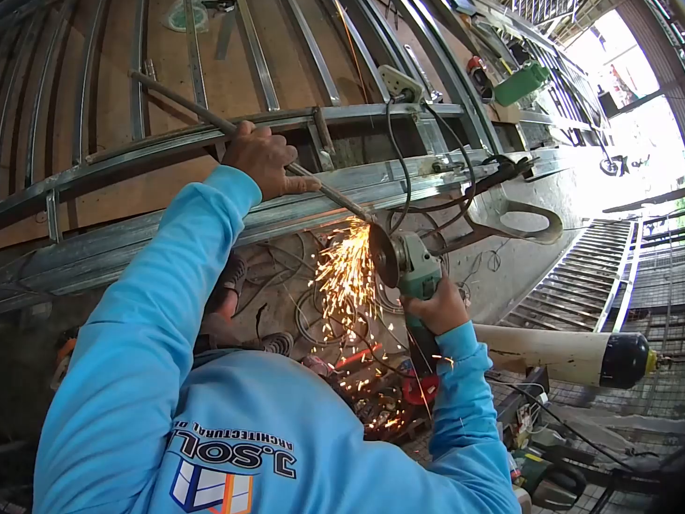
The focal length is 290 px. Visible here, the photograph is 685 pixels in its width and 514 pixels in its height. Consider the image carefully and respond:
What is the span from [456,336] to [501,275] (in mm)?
1593

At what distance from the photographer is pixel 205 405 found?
8.88 inches

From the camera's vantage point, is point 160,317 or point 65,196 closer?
point 160,317

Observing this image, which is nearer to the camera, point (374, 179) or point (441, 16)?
point (374, 179)

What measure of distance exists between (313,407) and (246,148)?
13.24 inches

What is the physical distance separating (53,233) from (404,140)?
2.542ft

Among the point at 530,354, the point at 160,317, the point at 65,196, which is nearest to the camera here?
the point at 160,317

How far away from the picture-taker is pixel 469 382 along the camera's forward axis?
1.233 feet

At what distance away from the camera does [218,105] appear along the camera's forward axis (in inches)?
18.49

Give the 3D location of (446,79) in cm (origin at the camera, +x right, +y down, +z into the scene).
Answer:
(28.2, -44.1, 60.3)

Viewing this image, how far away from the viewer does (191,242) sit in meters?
0.280

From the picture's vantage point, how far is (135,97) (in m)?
0.331

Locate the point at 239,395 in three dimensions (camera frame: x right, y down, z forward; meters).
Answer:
(-0.105, 0.150, 0.268)

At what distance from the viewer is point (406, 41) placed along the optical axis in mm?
673

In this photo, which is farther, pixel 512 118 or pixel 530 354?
pixel 530 354

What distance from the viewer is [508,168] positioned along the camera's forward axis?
1.699ft

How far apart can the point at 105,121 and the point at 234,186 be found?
1.235ft

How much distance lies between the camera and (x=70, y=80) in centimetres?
28.8

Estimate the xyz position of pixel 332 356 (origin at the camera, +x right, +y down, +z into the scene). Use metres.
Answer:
(-0.035, 0.445, 1.244)

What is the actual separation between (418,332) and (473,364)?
0.381 feet

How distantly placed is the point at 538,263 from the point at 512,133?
136.2cm

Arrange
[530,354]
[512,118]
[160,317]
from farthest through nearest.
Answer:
1. [530,354]
2. [512,118]
3. [160,317]

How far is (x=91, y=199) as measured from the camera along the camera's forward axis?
1.241 feet
